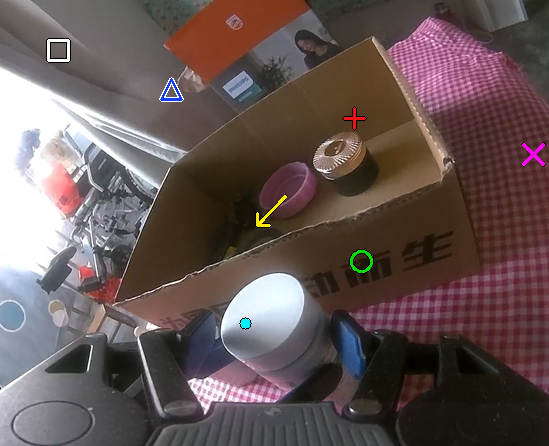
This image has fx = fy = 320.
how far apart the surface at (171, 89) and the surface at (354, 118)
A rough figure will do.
45 in
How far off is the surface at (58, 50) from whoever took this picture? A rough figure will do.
35 in
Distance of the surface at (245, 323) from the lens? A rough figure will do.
5 in
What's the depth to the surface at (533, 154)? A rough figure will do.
7 in
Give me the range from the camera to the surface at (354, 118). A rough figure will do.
12 in
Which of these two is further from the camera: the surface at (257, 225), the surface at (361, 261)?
the surface at (257, 225)
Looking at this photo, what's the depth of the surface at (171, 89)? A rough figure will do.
48 in
